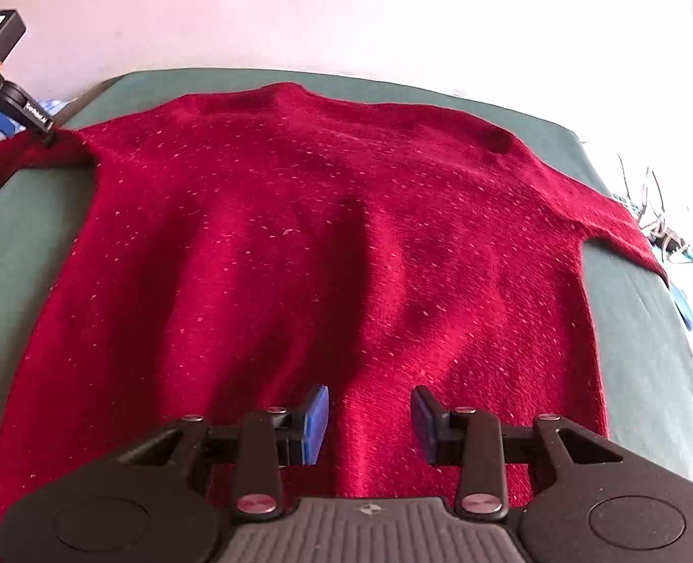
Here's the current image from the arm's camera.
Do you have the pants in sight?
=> no
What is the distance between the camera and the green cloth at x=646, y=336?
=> 24.4 centimeters
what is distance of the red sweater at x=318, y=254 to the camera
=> 23.9 centimeters
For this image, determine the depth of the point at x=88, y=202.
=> 25.5 centimeters
